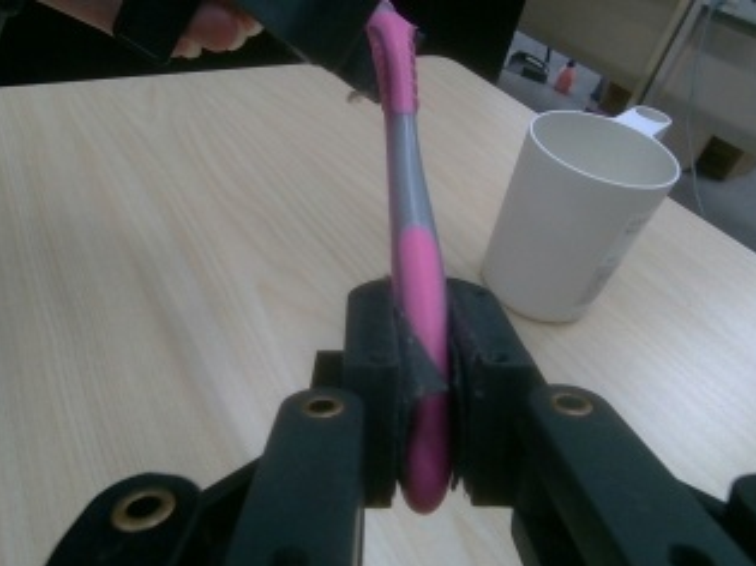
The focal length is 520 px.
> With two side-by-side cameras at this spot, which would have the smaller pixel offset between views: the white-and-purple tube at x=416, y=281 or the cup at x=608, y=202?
the cup
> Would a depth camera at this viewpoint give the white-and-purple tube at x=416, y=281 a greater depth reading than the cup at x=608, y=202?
no
